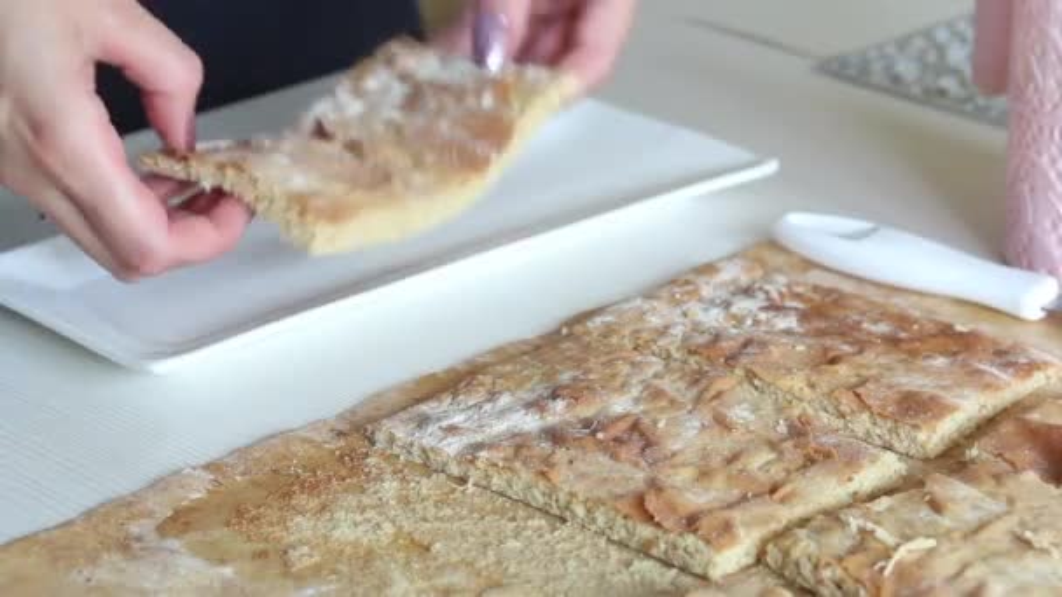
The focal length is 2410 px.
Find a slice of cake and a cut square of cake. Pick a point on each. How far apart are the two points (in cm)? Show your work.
Slice of cake: pixel (383, 147), depth ≈ 79.8 cm
Cut square of cake: pixel (640, 449), depth ≈ 71.7 cm
Difference across the image ≈ 12.5 cm
Depth difference = 79.8 - 71.7 = 8.1 cm
Straight-line distance = sqrt(difference across the image^2 + depth difference^2) = sqrt(12.5^2 + 8.1^2) = 14.9 cm
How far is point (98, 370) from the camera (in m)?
0.794
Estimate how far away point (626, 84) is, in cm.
106.2
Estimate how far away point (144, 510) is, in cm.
71.0
